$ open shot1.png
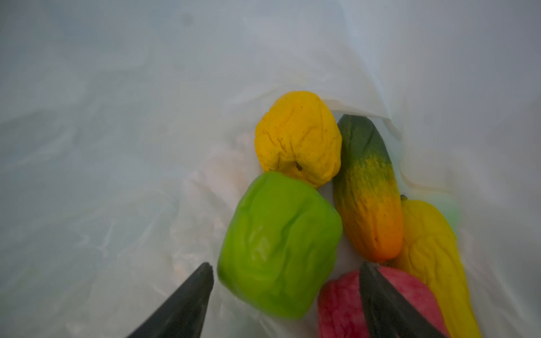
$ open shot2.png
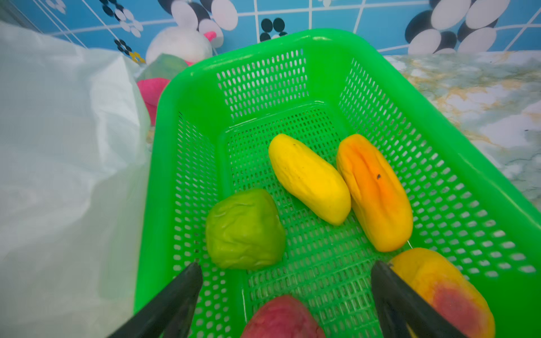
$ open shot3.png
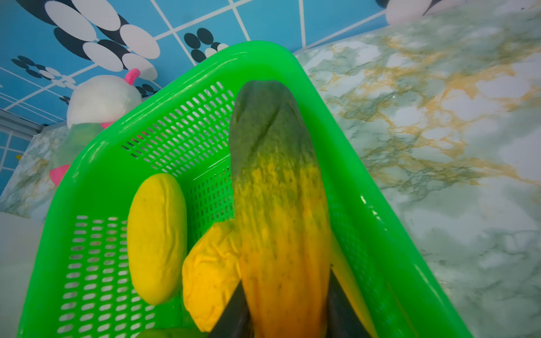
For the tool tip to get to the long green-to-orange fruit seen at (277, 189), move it 0 cm left, 5 cm up and 1 cm back.
